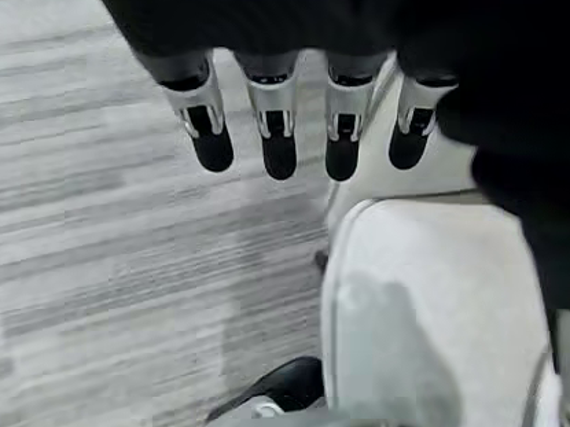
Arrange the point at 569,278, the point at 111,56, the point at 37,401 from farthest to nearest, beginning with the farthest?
the point at 111,56
the point at 37,401
the point at 569,278

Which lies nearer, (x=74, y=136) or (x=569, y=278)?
(x=569, y=278)

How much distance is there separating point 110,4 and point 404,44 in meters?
0.050

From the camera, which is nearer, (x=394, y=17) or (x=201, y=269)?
(x=394, y=17)

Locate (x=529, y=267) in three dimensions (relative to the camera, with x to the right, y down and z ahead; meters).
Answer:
(0.135, 0.029, 0.222)

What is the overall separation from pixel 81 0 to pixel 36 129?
0.213m

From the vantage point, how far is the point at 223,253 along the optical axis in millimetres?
625

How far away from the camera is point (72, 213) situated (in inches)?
25.21

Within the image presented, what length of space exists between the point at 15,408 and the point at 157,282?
22.8cm

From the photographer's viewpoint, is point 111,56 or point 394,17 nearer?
point 394,17

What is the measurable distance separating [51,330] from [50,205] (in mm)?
171

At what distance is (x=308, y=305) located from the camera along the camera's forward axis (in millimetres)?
600

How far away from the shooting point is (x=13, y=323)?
0.596 meters

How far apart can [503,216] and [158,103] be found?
0.570 metres

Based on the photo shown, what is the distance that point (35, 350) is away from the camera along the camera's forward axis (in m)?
0.585

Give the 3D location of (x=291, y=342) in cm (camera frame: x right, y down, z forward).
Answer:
(0.9, 18.0, 58.5)

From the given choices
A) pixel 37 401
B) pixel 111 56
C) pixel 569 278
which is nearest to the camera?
pixel 569 278

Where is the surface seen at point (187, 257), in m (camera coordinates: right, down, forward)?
(-0.135, 0.064, 0.623)

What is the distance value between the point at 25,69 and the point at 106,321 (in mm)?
387

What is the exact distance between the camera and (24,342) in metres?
0.589

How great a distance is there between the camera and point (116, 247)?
2.056ft

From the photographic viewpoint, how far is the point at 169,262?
0.621 metres

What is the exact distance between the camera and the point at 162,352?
1.915 feet
